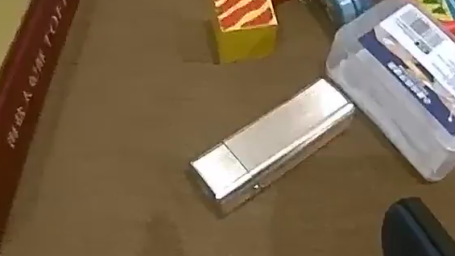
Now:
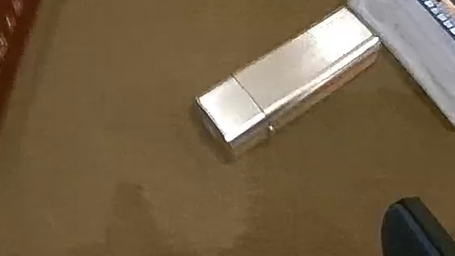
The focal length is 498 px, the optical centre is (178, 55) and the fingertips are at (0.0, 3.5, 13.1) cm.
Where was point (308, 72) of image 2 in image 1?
[290, 136]
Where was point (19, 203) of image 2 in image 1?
out of view
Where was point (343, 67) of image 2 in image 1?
[321, 131]
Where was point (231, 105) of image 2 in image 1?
[221, 167]
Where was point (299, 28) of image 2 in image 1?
[282, 98]
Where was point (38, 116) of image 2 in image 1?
[51, 179]
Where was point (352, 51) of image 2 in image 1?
[329, 117]
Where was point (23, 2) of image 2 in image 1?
[38, 76]
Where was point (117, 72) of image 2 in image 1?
[121, 141]
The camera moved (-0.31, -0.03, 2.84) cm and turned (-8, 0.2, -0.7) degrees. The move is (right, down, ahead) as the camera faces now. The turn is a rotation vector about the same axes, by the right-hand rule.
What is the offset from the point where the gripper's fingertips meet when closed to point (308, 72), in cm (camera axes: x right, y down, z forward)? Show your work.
In image 1: (290, 136)
Lens distortion: small
Corrected for the turn = (290, 136) rotated by (8, -0.2, 0.7) degrees = (286, 67)
Parallax in x = 286 - 308 = -22 px
Pixels from centre = 286 - 178 = 108 px
Depth = (focal length * move right - pixels from centre * move ahead) / parallax = (498 * (-0.31) - 108 * 2.84) / (-22) = (-154.38 - 306.72) / (-22) = -461.1 / (-22) = 21.0 cm
Right of the camera = (x - centre x) * depth / focal length = (308 - 178) * 21.0 / 498 = 5.5 cm
Down from the camera = (y - centre y) * depth / focal length = (72 - 55) * 21.0 / 498 = 0.7 cm
From the fingertips = (right, down, depth) - fingertips = (5.5, 0.7, 21.0) - (0.0, 3.5, 13.1) = (5.5, -2.8, 7.9) cm
Between the fingers? no
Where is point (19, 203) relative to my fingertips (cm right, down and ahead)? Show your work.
In image 1: out of view, so can't triangulate
Estimated depth ~ 19.2 cm
Right of the camera ~ -6.6 cm
Down from the camera ~ 6.1 cm
From the fingertips = (right, down, depth) - fingertips = (-6.6, 6.1, 19.2) - (0.0, 3.5, 13.1) = (-6.6, 2.6, 6.1) cm
Between the fingers? no
